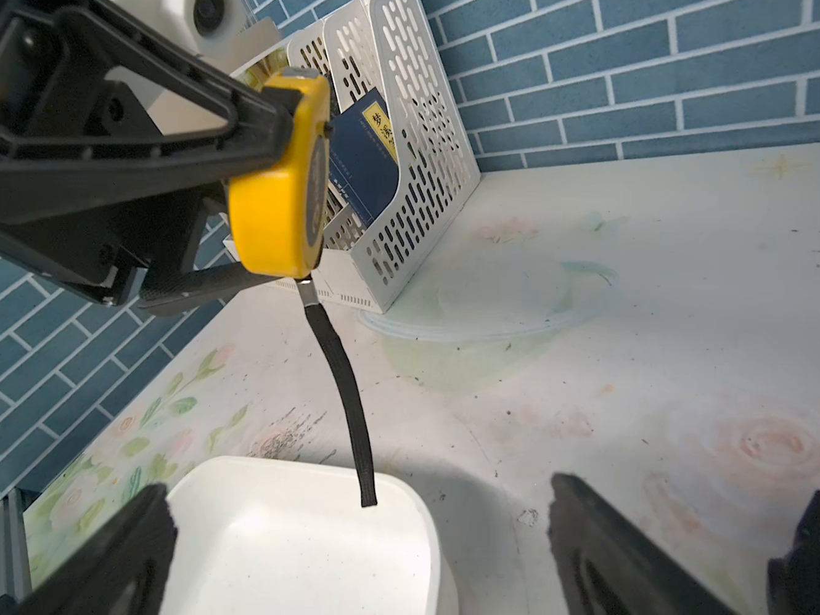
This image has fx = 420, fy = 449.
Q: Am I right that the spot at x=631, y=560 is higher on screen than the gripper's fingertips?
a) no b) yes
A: a
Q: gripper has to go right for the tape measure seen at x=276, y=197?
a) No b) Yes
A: a
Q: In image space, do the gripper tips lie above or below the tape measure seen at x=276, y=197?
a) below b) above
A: a
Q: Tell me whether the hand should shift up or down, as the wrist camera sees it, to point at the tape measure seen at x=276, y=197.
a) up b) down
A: a
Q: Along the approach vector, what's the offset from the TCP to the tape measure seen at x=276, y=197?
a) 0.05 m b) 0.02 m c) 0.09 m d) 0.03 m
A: a
